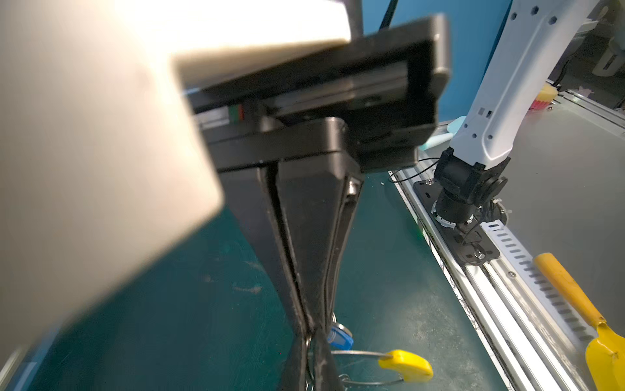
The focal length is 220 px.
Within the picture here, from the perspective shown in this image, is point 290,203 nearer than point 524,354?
Yes

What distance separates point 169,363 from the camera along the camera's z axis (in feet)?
1.14

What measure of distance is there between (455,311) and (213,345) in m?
0.39

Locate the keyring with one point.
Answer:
[405,365]

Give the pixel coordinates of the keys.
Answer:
[341, 339]

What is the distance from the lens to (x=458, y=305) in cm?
34.4

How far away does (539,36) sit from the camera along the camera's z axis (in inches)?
9.00

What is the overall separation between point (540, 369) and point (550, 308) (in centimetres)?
9.2

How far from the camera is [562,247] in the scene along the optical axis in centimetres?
38.1

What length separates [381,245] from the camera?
423 mm

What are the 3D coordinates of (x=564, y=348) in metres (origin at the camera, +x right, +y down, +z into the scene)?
(0.350, 0.164, 0.296)

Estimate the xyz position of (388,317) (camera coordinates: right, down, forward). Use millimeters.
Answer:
(128, 147, 346)

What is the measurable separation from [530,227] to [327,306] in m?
0.51

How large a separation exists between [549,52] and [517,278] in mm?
299

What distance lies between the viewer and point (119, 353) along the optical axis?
366 millimetres

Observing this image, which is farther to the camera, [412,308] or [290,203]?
[412,308]

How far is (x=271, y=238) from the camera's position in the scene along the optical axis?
82 mm

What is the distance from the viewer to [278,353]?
0.34m

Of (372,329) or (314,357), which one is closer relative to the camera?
(314,357)
